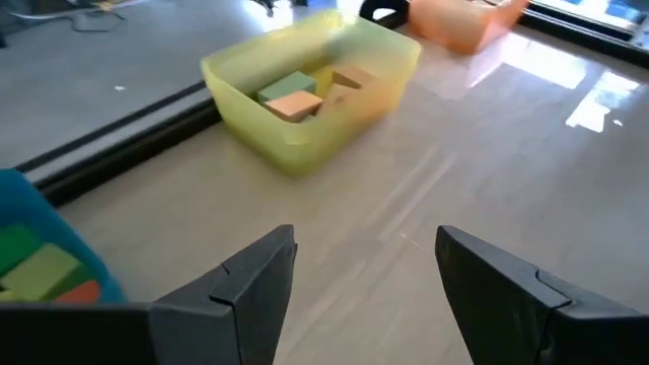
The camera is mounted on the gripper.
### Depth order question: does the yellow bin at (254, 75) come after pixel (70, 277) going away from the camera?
yes

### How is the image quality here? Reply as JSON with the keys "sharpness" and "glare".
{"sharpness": "somewhat blurry", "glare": "bright reflections at the upper right"}

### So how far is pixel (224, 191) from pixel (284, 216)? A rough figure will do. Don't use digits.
six centimetres

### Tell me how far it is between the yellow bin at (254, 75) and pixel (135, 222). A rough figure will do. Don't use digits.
eighteen centimetres

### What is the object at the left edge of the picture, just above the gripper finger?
A blue container with blocks inside

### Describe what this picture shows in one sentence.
A robot's two dark gripper fingers are held over a shiny pale surface with yellow, blue and orange plastic containers around it, two of them holding colored blocks.

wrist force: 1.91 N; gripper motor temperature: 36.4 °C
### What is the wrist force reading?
1.91 N

